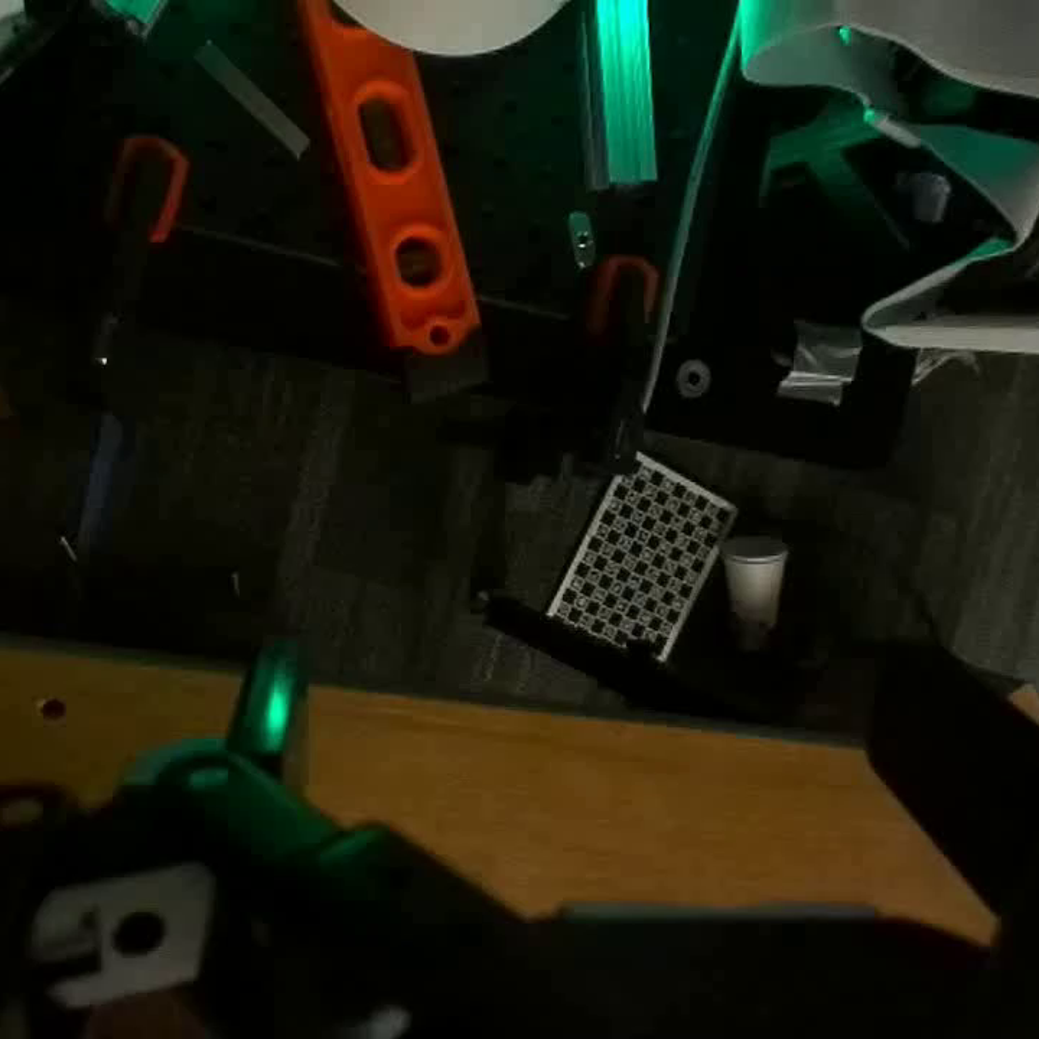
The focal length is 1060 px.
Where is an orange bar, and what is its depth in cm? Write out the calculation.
Position in the image: (413, 196)
Edges: (343, 185), (441, 160)
Span in pixels = sqrt((441 - 343)^2 + (185 - 160)^2) = 101 px
Actual span ≈ 4.4 cm
Distance from the camera = focal length * actual span / span in pixels = 1060 * 4.4 / 101 = 46.2 cm
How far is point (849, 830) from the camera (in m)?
0.543
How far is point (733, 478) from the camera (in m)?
1.583
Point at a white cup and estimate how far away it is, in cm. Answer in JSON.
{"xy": [753, 577], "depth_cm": 154.4}
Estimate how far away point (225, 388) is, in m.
1.371
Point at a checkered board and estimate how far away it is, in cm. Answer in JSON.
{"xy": [648, 559], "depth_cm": 155.3}
